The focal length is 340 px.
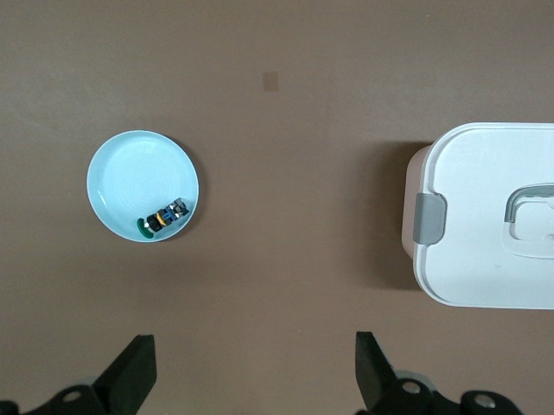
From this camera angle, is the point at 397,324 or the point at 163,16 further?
the point at 397,324

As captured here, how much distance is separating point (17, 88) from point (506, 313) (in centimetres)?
92.2

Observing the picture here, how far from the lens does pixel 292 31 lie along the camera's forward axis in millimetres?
536

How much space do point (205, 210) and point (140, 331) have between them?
260 mm

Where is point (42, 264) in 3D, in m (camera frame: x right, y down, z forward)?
(-0.420, 0.102, 0.603)

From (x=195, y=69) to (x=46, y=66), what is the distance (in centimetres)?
24.4

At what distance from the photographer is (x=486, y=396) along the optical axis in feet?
0.311

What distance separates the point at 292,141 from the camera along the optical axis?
1.841ft

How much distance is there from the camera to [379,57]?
0.538 m

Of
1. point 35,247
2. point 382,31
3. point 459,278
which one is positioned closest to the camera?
point 459,278

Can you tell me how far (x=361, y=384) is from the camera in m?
0.139

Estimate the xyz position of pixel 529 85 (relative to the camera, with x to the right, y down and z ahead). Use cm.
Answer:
(40.5, -19.6, 53.8)

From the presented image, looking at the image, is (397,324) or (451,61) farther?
(397,324)

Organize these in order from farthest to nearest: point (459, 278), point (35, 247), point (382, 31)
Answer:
1. point (35, 247)
2. point (382, 31)
3. point (459, 278)

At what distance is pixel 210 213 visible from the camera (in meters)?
0.582

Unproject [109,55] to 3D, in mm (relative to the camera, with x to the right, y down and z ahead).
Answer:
(-270, -246, 548)

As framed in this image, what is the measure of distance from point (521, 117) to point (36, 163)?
81.1cm

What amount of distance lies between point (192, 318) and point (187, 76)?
0.418 m

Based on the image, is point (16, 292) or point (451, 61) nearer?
point (451, 61)

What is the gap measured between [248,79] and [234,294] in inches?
14.45

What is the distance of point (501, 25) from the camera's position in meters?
0.527

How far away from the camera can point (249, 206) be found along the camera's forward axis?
578 millimetres

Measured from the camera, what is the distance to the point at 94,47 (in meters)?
0.547
